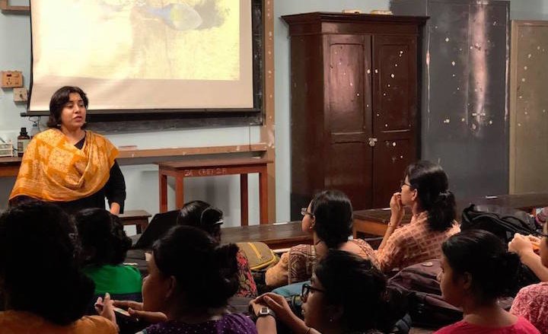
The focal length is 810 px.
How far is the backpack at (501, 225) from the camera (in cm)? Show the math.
Endpoints: (461, 217), (540, 231)
True size ≈ 31.3 cm
Apparent size = √((540 - 461)² + (231 - 217)²) = 80 px
Depth = focal length · true size / apparent size = 810 · 31.3 / 80 = 316.9 cm
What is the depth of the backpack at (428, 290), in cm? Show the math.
Endpoints: (411, 265), (439, 328)
True size ≈ 22.7 cm
Apparent size = √((439 - 411)² + (328 - 265)²) = 69 px
Depth = focal length · true size / apparent size = 810 · 22.7 / 69 = 266.5 cm
